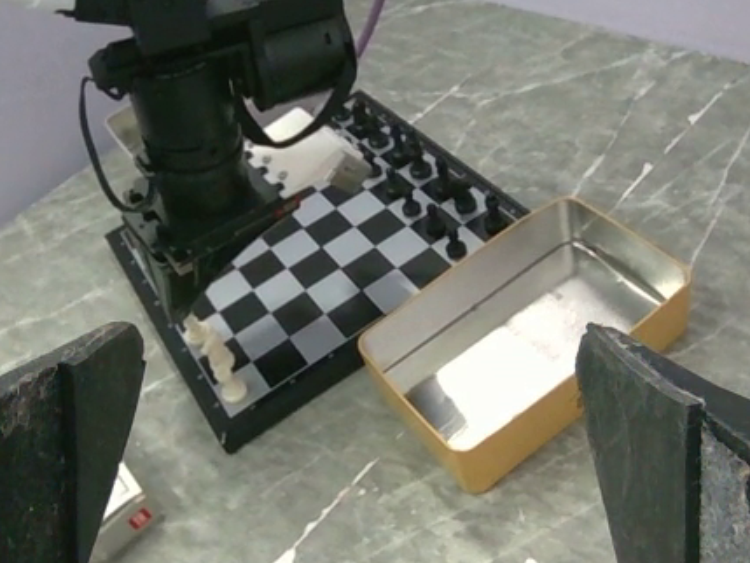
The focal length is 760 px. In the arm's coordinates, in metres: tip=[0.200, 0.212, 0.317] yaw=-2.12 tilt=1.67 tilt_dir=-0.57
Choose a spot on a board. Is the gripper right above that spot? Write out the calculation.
Board: at (338, 264)
Where the gripper would land: below the picture
Offset right in the picture ≈ -0.098 m
Offset up in the picture ≈ 0.323 m
Picture right, in the arm's axes = (cos(yaw), sin(yaw)) = (cos(-2.12), sin(-2.12)) = (-0.522, -0.853)
Picture up, in the arm's axes = (-sin(yaw), cos(yaw)) = (0.853, -0.522)
Move = offset right × picture right + offset up × picture up = -0.098 × (-0.522, -0.853) + 0.323 × (0.853, -0.522) = (0.327, -0.085) m
Goal = tip + move = (0.200, 0.212) + (0.327, -0.085) = (0.527, 0.127) m
Length of the move = √(0.327² + (-0.085)²) = 0.338 m
Lined up (within 0.02 m)? 0.338 ≥ 0.02, so no
